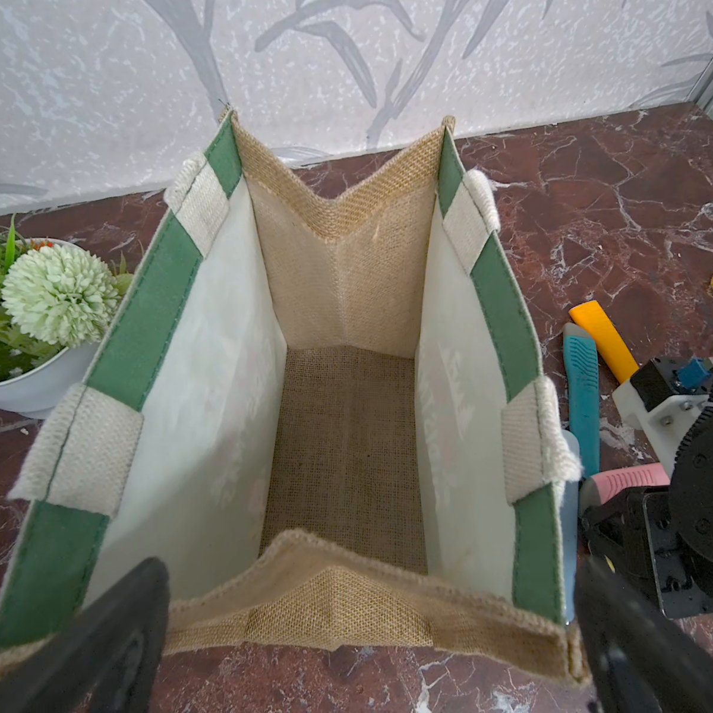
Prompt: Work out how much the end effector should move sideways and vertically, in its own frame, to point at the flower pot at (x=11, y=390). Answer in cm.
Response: left by 25.1 cm, then down by 5.7 cm

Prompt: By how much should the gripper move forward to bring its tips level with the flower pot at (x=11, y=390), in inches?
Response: 6.8 in

